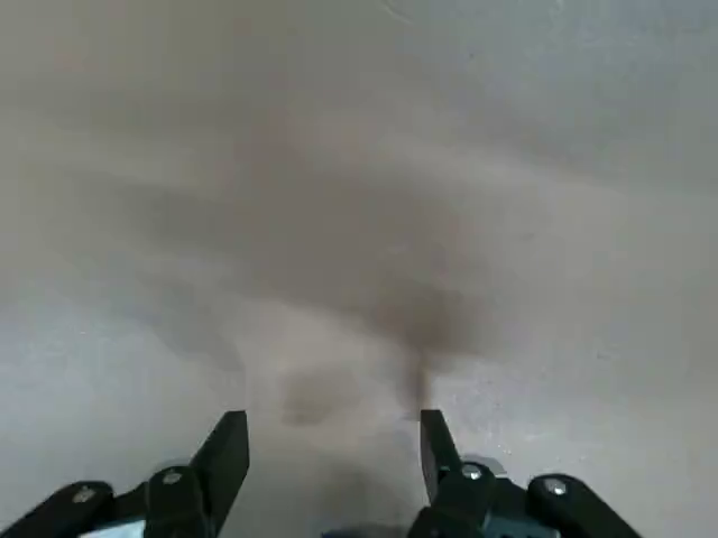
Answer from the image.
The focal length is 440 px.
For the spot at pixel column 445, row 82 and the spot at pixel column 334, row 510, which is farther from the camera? the spot at pixel column 334, row 510
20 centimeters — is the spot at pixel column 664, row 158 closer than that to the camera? yes
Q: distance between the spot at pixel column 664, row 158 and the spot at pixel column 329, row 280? 12.1 centimeters
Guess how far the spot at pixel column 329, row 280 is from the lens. 15.7 centimeters
